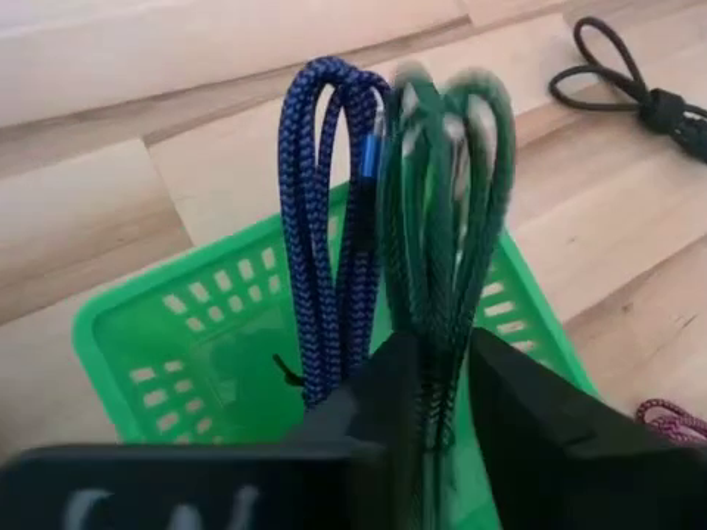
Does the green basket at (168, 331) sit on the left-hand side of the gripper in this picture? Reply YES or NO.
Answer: YES
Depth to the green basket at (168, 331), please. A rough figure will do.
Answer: 146 millimetres
